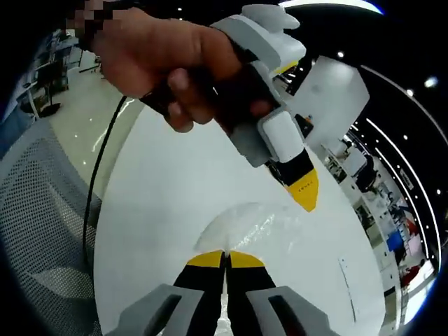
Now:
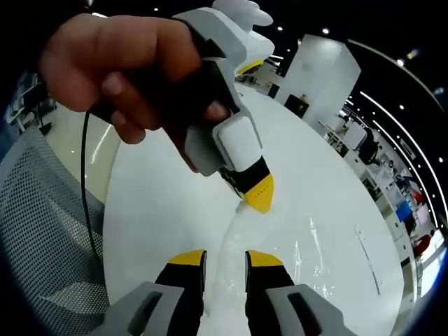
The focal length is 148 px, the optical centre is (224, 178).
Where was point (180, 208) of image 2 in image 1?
[171, 213]
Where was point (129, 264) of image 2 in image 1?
[117, 257]
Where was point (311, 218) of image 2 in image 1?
[293, 241]
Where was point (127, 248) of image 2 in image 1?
[118, 242]
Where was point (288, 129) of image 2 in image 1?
hidden
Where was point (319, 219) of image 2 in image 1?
[303, 241]
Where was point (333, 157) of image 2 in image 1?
[330, 181]
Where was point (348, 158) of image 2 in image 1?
[345, 184]
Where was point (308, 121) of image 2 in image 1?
[310, 142]
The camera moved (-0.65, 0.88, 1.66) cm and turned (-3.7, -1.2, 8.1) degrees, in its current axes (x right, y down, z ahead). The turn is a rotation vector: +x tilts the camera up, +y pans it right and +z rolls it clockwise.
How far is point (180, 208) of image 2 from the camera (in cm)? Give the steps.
In image 1: (171, 213)
Lens distortion: small
Without the rotation = (171, 213) rotated by (3.7, 1.2, -8.1) degrees = (180, 210)
Disparity in y = 210 - 208 = 2 px, too small to triangulate
Depth by eye: about 20.8 cm
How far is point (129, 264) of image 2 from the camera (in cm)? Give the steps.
In image 1: (117, 257)
Lens distortion: too large to triangulate
Depth by eye: about 12.7 cm
